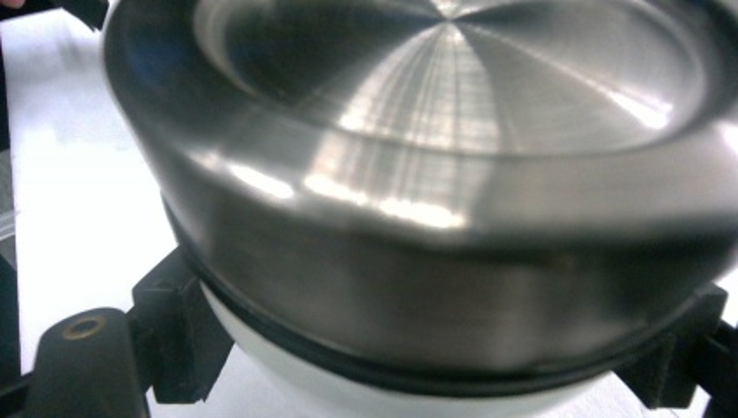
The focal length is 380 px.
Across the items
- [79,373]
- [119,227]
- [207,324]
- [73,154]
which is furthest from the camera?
[73,154]

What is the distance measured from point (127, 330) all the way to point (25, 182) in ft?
0.730

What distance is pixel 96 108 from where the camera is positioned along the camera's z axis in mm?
254

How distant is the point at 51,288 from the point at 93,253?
2.2cm

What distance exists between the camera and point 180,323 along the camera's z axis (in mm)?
68

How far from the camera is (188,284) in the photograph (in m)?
0.070

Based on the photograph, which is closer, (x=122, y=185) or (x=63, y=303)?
(x=63, y=303)

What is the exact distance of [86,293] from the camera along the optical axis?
17.2 cm

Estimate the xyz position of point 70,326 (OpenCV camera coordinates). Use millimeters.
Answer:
(-49, 19, 62)

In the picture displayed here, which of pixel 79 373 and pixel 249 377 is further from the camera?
pixel 249 377

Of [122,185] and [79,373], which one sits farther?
[122,185]

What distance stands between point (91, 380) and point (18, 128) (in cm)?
27.9

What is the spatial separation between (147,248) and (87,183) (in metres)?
0.066

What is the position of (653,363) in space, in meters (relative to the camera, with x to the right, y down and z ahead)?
(0.054, 0.029, 0.071)

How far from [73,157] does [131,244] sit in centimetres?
8.6

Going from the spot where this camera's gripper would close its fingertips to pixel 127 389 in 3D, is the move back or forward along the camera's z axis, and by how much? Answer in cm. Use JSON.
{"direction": "back", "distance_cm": 6.2}

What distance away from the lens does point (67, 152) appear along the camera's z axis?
0.752ft

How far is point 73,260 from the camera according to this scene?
0.601 ft

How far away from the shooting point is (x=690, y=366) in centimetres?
6.9

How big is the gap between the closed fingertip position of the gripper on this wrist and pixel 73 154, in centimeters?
22.5

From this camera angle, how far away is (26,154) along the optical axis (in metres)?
0.229

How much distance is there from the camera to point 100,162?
223mm

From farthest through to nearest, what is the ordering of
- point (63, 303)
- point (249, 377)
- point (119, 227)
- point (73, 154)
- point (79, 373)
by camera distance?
point (73, 154), point (119, 227), point (63, 303), point (249, 377), point (79, 373)

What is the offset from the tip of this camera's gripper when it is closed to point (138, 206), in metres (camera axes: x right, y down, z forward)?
(-0.132, -0.010, 0.090)

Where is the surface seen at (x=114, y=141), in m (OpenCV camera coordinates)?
(-0.158, -0.043, 0.234)

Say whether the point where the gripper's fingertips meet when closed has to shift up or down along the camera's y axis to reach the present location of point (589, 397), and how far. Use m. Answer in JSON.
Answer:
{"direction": "down", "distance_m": 0.056}
